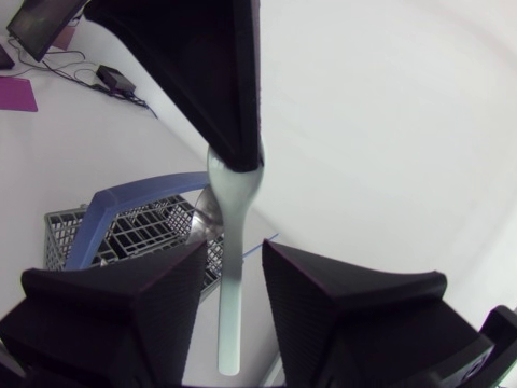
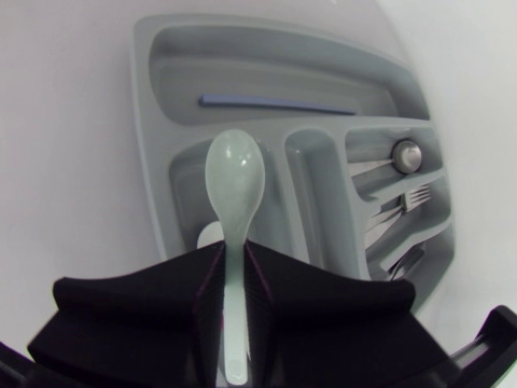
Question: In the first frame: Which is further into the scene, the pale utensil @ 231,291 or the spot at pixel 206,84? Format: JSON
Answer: {"answer": "pale utensil @ 231,291"}

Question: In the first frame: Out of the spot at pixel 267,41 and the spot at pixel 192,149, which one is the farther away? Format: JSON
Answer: {"answer": "spot at pixel 192,149"}

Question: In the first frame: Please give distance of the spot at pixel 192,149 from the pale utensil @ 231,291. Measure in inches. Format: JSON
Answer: {"answer_in": 34.7}

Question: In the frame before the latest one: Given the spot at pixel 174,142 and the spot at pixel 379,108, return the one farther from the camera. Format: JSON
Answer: {"answer": "spot at pixel 174,142"}

